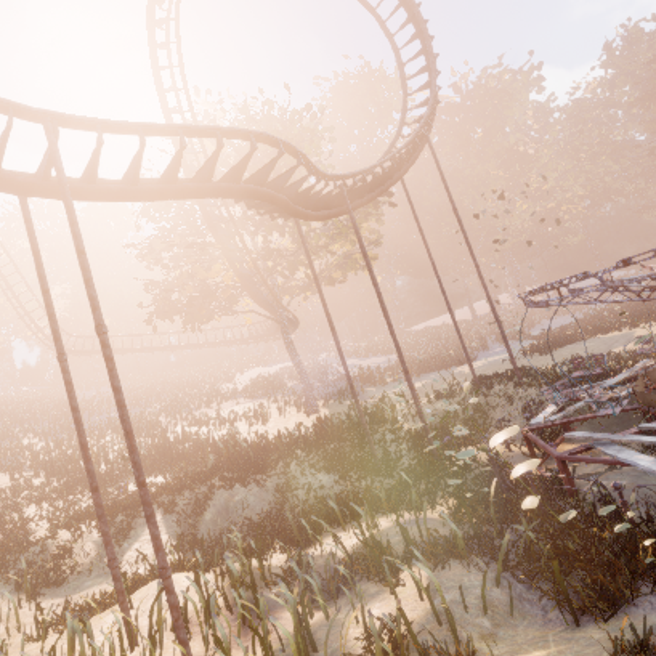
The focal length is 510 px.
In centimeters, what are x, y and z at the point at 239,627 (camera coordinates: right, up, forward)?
(-159, -515, 904)

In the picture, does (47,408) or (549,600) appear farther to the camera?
(47,408)

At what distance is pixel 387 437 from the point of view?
1980 cm

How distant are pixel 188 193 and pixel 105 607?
995 cm

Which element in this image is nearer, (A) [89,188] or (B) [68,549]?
(A) [89,188]

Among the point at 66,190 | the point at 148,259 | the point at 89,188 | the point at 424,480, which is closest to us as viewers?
the point at 66,190

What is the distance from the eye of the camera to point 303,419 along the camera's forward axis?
30198 millimetres

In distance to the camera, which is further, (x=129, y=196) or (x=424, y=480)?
(x=424, y=480)

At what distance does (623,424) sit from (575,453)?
620 centimetres

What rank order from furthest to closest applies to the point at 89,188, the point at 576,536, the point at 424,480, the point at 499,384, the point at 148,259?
the point at 148,259
the point at 499,384
the point at 424,480
the point at 89,188
the point at 576,536

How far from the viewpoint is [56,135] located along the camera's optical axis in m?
8.48

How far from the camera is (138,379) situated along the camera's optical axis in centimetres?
6745

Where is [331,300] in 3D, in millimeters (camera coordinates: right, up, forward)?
(-39, 4211, 75544)

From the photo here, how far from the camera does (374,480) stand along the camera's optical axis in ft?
56.7

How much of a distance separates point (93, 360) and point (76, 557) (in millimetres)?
47064

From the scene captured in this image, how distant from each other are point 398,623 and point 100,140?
9.27 meters

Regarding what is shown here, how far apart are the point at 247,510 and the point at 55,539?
20.4ft

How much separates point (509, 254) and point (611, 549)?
247ft

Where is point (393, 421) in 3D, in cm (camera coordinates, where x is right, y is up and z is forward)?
(238, -354, 2064)

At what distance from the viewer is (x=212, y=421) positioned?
33249 mm

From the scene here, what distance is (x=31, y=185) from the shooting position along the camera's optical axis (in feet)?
29.1

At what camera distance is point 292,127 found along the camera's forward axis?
2844cm

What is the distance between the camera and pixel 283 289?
116 feet
